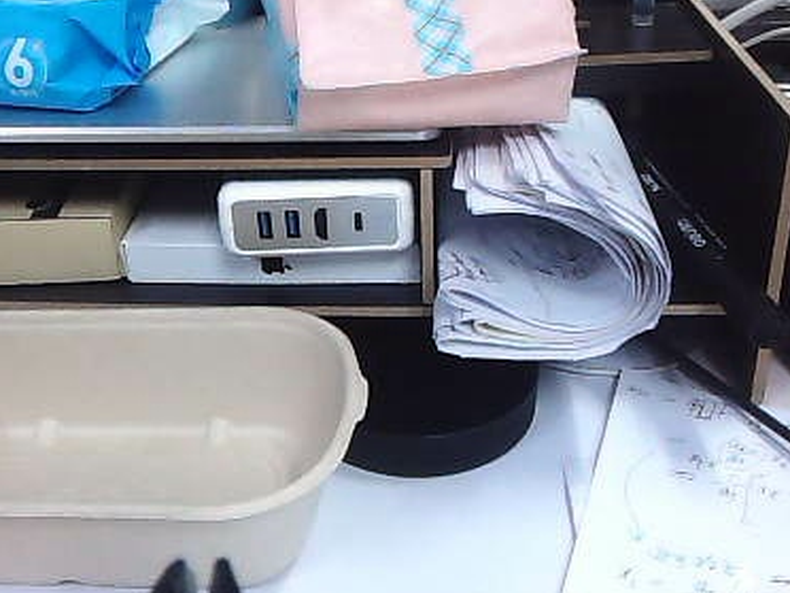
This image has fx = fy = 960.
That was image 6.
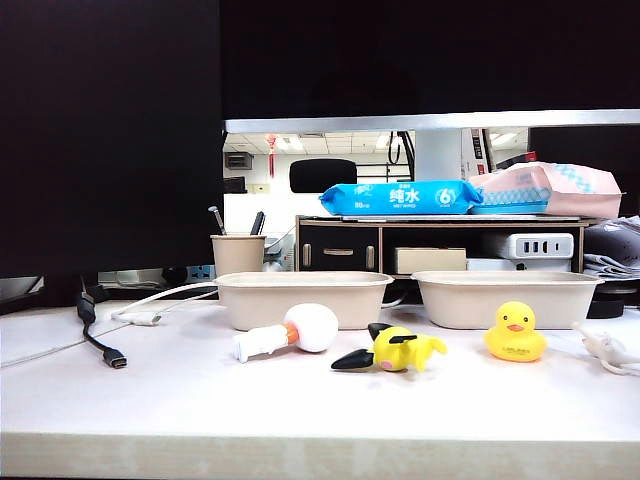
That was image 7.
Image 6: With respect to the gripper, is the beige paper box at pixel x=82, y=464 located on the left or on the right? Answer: left
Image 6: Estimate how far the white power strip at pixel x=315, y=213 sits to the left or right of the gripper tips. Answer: 1.1 cm right
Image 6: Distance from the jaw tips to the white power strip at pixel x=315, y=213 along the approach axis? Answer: 25.8 cm
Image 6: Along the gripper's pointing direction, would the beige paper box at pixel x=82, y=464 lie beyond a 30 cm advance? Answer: no
